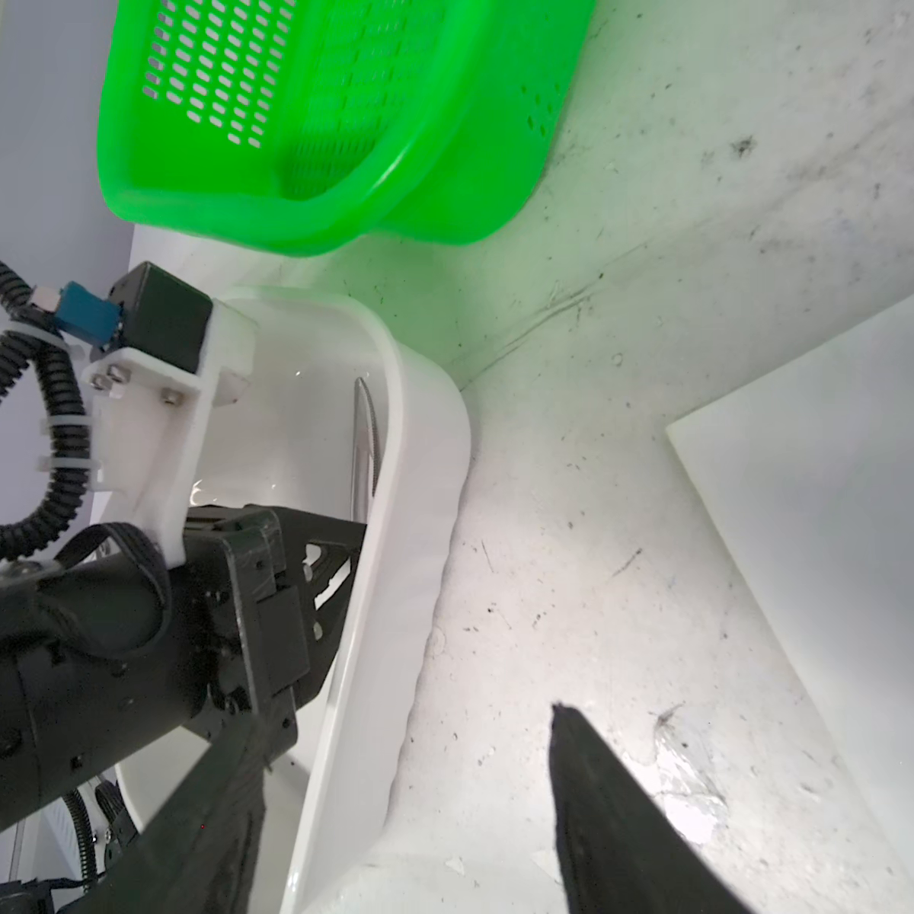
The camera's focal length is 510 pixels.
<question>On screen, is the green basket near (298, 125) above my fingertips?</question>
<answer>Yes.</answer>
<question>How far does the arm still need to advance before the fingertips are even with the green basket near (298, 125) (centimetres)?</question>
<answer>30.5 cm.</answer>
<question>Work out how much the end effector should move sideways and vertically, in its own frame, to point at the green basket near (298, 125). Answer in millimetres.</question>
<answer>Left 58 mm, up 109 mm.</answer>
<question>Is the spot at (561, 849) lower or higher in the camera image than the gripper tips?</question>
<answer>Lower.</answer>
